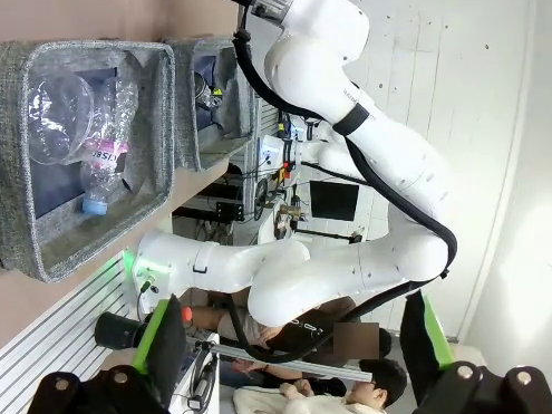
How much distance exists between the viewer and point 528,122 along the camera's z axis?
2914mm

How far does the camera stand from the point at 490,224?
3.436 meters

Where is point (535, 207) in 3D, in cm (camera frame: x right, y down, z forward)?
(200.9, 0.8, 268.4)

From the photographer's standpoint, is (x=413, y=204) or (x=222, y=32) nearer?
(x=413, y=204)

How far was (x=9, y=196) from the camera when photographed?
29.6cm

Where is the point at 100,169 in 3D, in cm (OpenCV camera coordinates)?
(-20.8, -4.5, 44.8)

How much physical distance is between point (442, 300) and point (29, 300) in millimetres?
4076

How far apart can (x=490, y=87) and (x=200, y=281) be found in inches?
126.41

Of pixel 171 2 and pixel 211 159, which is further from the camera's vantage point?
pixel 211 159

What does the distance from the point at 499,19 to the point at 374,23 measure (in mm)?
1125

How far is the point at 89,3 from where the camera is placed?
0.416m

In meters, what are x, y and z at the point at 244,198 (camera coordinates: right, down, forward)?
(-0.158, -0.045, 2.047)

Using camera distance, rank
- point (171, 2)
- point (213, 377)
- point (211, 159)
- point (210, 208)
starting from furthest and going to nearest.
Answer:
point (210, 208) > point (213, 377) > point (211, 159) > point (171, 2)

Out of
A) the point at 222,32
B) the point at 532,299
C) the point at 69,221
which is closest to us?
the point at 69,221

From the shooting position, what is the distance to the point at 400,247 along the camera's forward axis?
0.639 m

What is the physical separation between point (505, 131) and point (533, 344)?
6.001ft

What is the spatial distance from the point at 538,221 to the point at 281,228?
1.953 m

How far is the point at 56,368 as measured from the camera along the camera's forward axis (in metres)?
0.648

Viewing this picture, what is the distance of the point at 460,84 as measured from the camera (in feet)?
10.317

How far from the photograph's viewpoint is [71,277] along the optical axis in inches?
19.01

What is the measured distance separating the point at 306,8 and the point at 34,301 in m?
0.525

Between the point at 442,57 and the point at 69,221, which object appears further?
the point at 442,57

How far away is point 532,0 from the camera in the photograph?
266.7 centimetres
